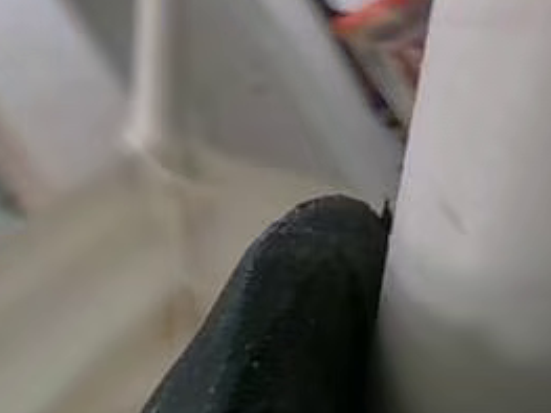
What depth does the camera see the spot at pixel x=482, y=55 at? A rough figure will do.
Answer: roughly 0.06 m
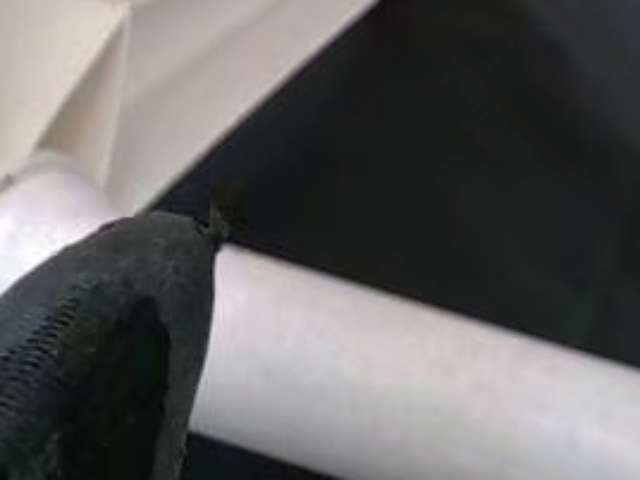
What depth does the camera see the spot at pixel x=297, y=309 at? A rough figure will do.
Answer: roughly 0.18 m
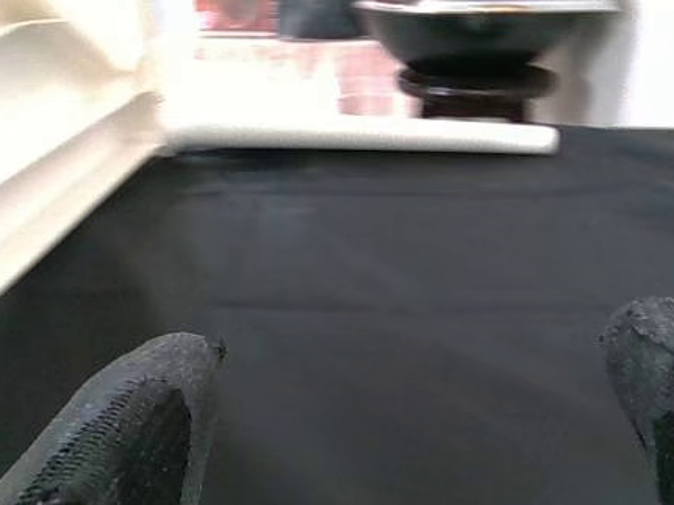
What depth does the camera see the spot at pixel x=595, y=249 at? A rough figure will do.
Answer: roughly 0.40 m
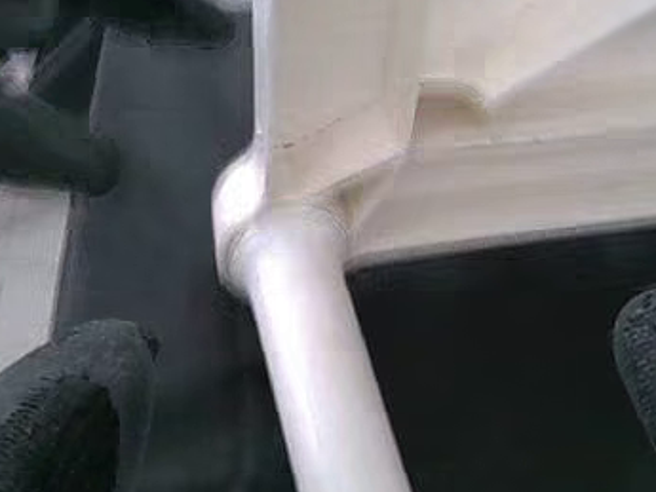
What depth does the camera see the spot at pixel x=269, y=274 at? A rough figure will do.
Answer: roughly 0.29 m
